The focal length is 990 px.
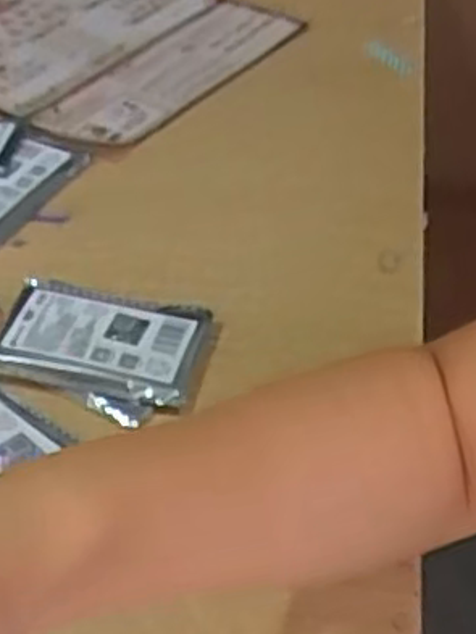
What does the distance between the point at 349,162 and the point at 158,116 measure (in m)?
0.131

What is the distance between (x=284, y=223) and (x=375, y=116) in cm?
11.4

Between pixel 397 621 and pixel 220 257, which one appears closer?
pixel 397 621

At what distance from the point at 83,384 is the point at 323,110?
0.886ft

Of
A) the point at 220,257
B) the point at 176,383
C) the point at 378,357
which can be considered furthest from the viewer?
the point at 220,257

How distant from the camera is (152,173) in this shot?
23.08 inches

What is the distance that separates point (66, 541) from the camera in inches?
8.24

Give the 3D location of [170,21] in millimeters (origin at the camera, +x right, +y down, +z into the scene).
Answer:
(-48, -209, 716)

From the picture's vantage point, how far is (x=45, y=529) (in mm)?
206

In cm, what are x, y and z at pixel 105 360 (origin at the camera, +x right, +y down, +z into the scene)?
(-6.1, 2.0, 45.8)

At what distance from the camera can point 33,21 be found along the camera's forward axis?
72.5 cm

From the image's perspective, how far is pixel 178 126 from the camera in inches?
24.68

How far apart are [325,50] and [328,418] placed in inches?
17.28

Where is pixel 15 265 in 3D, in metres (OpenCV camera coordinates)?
(-0.118, -0.027, 0.528)

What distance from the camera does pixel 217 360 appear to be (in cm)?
46.9

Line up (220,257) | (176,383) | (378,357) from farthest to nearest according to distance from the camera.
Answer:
1. (220,257)
2. (176,383)
3. (378,357)

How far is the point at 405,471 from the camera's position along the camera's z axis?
313mm

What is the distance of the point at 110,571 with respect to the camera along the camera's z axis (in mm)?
223

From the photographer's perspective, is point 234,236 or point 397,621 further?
point 234,236

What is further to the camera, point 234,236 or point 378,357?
point 234,236

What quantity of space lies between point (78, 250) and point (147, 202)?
5.4 cm

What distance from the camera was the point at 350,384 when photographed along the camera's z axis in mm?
331

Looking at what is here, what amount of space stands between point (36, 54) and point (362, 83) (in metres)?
0.224
